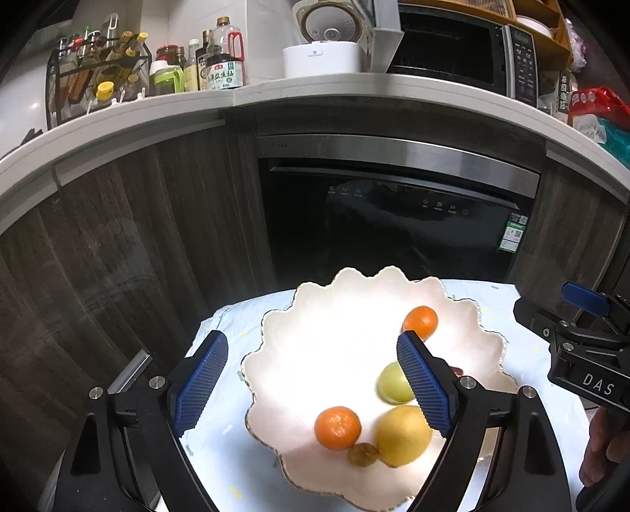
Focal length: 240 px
Estimate how far from the lens the spot at pixel 134,350 is. Tell me briefly.
Answer:
It's about 325 mm away.
Estimate how far from the lens the spot at pixel 212,84 is. Tell me briefly.
Answer:
It's about 420 mm away.
Estimate how far from the lens the spot at pixel 277,390 is. Tell me briefly.
Answer:
It's about 222 mm away.
Estimate how far from the lens the spot at pixel 355,279 is. Tell me briefly.
Answer:
It's about 312 mm away.
Estimate how far from the lens the spot at pixel 310,203 is. Tell me briefly.
Answer:
It's about 509 mm away.
Estimate how far from the lens the spot at pixel 491,173 is. Tell me briefly.
Answer:
It's about 317 mm away.
Tell me the distance from the camera to the spot at pixel 146,301. Tell me briefly.
Answer:
Around 345 mm.
